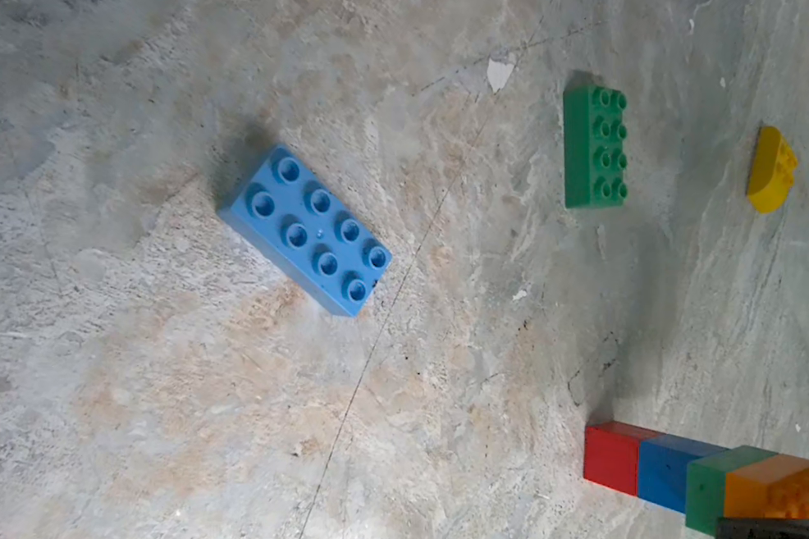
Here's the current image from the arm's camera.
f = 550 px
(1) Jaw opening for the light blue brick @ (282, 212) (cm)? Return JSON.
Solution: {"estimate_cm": 3.4}
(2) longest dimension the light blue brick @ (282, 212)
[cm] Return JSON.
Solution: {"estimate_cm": 6.3}
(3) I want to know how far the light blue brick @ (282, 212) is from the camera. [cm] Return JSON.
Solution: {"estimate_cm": 20.7}
